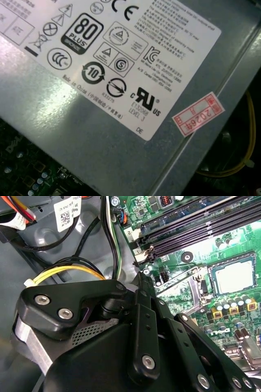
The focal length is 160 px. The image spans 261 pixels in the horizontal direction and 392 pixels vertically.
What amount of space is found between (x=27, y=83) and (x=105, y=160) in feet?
0.106

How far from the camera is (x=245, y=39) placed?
0.170 ft

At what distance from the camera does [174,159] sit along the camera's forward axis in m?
0.046

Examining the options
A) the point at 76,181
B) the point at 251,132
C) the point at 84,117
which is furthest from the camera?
the point at 76,181

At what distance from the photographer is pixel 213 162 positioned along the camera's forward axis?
19.7cm

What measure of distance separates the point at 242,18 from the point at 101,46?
0.047m

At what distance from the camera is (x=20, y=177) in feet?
0.570

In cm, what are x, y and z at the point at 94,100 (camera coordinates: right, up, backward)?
(-1.1, 0.0, -4.8)

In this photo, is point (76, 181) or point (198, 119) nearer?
point (198, 119)

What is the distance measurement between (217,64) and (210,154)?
0.182m

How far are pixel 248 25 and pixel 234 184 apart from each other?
202 millimetres

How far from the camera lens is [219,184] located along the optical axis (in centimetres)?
18.8

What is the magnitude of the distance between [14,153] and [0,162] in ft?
0.054

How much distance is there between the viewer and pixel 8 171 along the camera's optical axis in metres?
0.174

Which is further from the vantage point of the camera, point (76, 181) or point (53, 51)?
point (76, 181)

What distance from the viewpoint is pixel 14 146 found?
0.180m

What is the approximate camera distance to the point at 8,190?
0.568 feet

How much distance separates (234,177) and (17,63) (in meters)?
0.234

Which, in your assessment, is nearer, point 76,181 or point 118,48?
point 118,48

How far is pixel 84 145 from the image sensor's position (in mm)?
46

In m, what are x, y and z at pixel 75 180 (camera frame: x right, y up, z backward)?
(-0.060, -0.088, -0.175)

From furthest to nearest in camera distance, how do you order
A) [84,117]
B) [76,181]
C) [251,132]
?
[76,181], [251,132], [84,117]

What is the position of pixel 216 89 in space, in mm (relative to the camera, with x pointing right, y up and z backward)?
(26, 3, -49)
